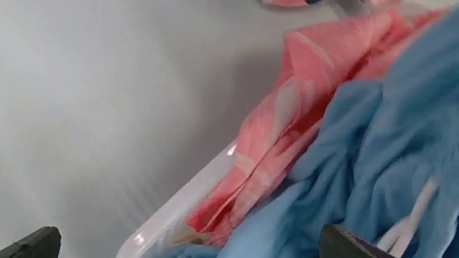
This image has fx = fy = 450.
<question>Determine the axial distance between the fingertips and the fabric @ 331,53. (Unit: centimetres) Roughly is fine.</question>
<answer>20</answer>
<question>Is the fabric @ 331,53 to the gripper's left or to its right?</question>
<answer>right</answer>
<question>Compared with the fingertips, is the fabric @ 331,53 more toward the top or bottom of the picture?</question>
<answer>top</answer>
